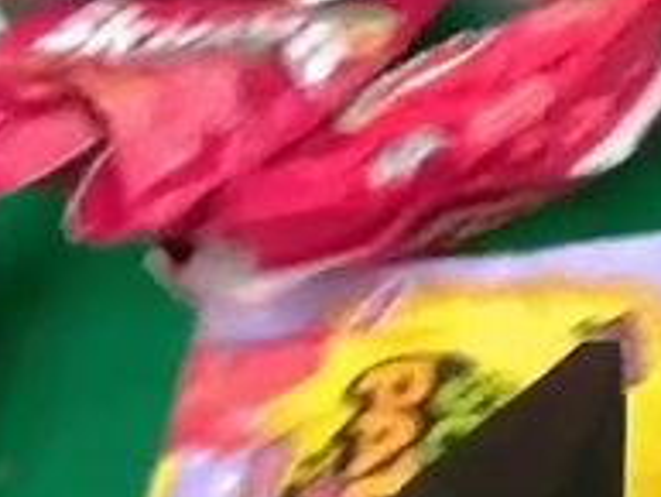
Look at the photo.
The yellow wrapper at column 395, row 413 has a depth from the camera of 14.0 cm.
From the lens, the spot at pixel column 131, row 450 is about 17.3 cm away.
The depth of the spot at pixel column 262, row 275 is 15.5 cm.
